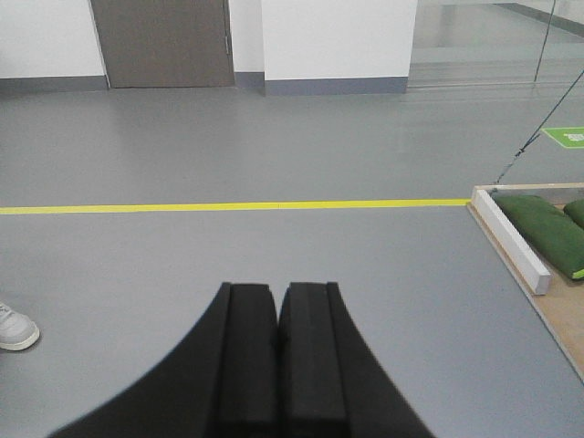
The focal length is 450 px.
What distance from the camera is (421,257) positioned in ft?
4.976

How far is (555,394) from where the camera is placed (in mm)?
1065

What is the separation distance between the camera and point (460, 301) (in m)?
1.338

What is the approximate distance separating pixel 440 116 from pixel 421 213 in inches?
43.06

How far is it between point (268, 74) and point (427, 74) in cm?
107.1

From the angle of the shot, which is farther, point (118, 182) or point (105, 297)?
point (118, 182)

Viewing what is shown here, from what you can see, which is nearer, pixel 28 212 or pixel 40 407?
pixel 40 407

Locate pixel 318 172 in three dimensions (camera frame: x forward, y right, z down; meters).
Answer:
(2.074, 0.173, -0.118)

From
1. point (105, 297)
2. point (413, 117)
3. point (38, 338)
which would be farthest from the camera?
point (413, 117)

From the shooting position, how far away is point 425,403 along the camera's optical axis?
105.9cm

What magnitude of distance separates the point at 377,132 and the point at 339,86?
684 millimetres

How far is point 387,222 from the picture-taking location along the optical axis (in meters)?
1.705

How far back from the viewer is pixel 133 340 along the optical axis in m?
1.255

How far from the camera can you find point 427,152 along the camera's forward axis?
2.222 meters

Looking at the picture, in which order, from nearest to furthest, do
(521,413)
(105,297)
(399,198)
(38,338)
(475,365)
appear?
(521,413) < (475,365) < (38,338) < (105,297) < (399,198)

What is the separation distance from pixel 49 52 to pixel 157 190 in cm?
185.3

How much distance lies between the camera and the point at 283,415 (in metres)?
0.084

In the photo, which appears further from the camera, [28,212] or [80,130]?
[80,130]

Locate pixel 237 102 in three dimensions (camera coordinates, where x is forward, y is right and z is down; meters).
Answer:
(2.957, -0.279, -0.627)

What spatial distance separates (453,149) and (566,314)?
3.726ft

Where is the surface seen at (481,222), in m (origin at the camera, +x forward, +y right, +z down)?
(1.680, 0.743, 0.088)

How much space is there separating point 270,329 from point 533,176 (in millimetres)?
2208

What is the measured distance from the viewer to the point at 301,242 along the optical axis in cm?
161.8
